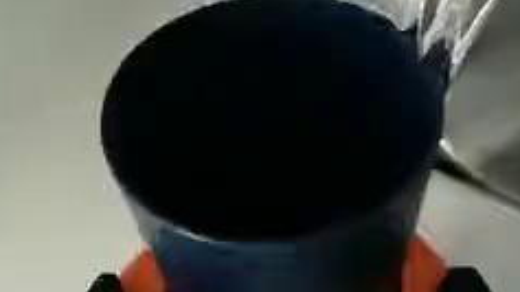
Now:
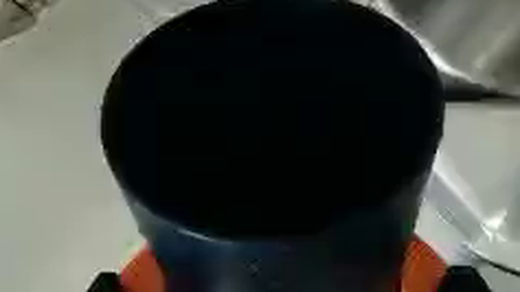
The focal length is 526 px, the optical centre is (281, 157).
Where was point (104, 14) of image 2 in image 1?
out of view
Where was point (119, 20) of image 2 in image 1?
out of view
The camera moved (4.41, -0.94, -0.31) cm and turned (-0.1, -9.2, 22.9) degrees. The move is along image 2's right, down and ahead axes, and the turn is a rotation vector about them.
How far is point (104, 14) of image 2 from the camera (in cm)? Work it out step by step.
In image 1: out of view, so can't triangulate
Depth ≈ 45.3 cm
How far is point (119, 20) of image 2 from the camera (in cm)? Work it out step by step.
In image 1: out of view, so can't triangulate
Depth ≈ 45.8 cm
